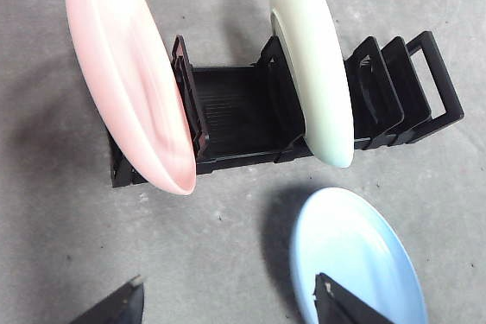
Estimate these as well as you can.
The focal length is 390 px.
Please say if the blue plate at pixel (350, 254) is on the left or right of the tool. right
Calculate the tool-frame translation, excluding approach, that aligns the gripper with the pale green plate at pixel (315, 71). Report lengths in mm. 61 mm right and 54 mm up
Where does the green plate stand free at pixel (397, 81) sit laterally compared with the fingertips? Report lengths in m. 0.199 m right
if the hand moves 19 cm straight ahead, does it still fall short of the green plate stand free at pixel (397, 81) yes
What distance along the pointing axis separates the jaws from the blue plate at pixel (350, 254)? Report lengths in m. 0.287 m
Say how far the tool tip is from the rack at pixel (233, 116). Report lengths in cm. 33.5 cm
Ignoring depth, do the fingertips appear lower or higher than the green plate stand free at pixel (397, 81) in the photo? lower
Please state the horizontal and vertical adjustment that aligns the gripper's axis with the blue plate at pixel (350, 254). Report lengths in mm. 134 mm right and 149 mm down
